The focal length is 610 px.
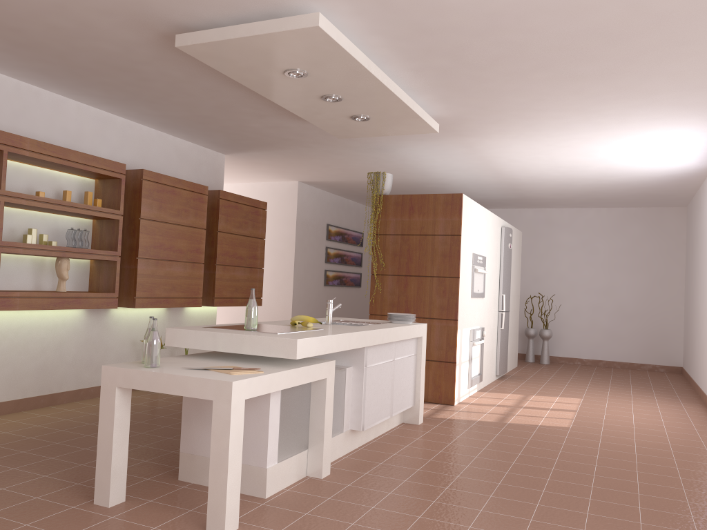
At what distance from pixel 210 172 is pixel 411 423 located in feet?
11.7

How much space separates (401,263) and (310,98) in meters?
2.24

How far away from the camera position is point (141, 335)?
5.82 metres

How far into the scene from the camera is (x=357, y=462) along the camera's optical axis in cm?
374

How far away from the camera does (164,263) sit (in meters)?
5.55

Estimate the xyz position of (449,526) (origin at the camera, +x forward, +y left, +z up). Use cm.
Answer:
(278, -43, -119)

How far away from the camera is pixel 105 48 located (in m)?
3.86

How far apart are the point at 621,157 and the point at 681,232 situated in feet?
12.5

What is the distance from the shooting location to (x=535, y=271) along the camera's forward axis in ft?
33.0

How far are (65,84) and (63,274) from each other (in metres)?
1.44

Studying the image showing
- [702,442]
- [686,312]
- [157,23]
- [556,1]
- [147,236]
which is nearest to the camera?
[556,1]

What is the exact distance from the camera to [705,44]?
11.1ft

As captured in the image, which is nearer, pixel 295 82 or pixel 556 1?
pixel 556 1

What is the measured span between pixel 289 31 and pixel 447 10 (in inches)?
32.1

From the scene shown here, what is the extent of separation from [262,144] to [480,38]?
3.34 m

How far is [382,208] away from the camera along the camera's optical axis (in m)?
6.12

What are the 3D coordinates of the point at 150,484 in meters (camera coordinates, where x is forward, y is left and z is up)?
(3.16, 1.05, -1.13)

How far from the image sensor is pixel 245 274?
673 cm

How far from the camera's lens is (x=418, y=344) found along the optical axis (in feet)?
16.0

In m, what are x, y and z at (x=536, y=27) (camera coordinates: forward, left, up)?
(3.28, -0.98, 1.27)

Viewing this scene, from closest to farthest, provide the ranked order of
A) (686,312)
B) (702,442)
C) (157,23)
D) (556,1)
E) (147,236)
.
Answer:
1. (556,1)
2. (157,23)
3. (702,442)
4. (147,236)
5. (686,312)

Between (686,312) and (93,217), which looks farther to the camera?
(686,312)

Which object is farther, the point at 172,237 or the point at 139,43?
the point at 172,237
